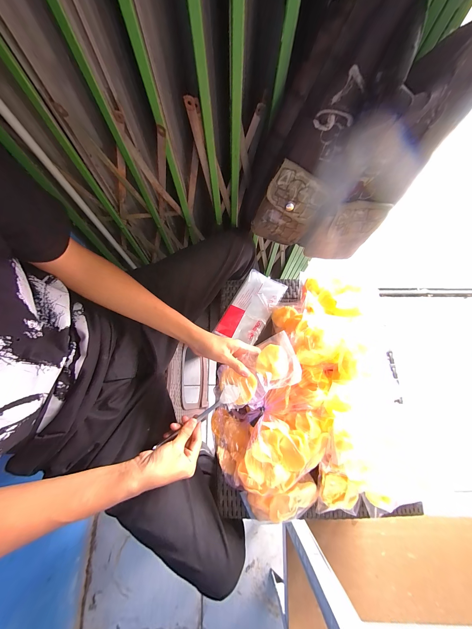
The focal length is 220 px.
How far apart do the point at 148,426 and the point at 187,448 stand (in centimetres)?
10.0

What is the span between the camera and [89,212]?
564mm

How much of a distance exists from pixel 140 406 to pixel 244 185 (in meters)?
0.526

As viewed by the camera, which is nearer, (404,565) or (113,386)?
(113,386)

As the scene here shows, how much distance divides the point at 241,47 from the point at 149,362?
1.649ft

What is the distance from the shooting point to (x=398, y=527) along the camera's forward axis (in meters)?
0.642

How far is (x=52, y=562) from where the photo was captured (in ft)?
1.944

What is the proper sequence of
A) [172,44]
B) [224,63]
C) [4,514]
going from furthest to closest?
[224,63]
[172,44]
[4,514]

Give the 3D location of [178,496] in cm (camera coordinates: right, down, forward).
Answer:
(-10.2, 32.5, 39.7)

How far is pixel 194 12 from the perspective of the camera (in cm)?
26.9

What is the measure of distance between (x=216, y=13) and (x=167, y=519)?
848 mm

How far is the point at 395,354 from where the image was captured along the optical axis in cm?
57.1

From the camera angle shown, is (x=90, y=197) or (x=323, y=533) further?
(x=323, y=533)

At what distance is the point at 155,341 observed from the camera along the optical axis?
471 millimetres

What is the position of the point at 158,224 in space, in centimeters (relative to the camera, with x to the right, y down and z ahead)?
(-21.3, -24.6, 60.8)

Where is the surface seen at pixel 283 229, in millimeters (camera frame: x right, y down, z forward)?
(104, -185, 484)

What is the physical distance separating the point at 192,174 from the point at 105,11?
0.787ft

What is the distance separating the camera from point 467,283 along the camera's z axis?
3.600ft

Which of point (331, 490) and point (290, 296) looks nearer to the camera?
point (331, 490)

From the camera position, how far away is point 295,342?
457 mm

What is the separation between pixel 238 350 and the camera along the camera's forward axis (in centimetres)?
42.4

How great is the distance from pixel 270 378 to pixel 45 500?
1.144 feet

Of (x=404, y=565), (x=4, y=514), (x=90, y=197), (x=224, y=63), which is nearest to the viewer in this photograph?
(x=4, y=514)
